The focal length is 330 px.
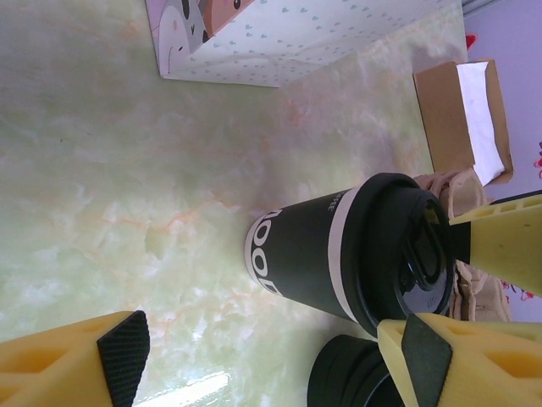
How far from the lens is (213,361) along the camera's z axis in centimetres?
22.4

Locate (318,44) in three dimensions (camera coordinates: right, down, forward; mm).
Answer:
(29, -97, 202)

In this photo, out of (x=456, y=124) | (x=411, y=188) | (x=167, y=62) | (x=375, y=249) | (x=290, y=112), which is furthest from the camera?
(x=456, y=124)

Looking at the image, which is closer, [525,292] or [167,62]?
[167,62]

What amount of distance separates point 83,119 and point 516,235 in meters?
0.245

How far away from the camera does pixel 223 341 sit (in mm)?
230

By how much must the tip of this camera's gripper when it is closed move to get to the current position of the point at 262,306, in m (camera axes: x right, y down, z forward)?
(-0.007, 0.050, 0.161)

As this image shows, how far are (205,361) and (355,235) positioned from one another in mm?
138

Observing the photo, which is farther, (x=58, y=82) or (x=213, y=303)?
(x=213, y=303)

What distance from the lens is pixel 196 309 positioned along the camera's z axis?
219 millimetres

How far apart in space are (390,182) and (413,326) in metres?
0.098

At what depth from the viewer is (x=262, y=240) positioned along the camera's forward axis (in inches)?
8.95

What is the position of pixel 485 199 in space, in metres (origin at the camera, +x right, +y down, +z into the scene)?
(0.235, -0.004, 0.361)

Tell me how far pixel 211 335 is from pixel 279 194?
121mm

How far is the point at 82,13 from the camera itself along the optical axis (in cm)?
19.0

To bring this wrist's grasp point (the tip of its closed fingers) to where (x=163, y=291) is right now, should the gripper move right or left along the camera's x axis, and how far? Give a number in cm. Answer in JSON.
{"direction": "left", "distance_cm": 6.8}

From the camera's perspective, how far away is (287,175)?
0.288 meters

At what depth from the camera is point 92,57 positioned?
19.1cm

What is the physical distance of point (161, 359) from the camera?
7.91 inches

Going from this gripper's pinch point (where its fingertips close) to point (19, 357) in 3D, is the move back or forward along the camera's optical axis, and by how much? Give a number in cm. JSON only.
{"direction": "back", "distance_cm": 2.7}

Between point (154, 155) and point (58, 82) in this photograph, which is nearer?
point (58, 82)

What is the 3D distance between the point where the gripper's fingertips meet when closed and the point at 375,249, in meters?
0.076

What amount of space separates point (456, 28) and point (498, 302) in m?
0.526

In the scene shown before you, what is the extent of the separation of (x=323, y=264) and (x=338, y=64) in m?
0.264

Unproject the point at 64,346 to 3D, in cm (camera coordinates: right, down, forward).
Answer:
(-4.3, 3.0, 6.9)

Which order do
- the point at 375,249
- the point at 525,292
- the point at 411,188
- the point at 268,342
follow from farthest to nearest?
the point at 525,292, the point at 268,342, the point at 411,188, the point at 375,249

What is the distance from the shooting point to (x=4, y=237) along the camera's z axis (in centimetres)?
15.7
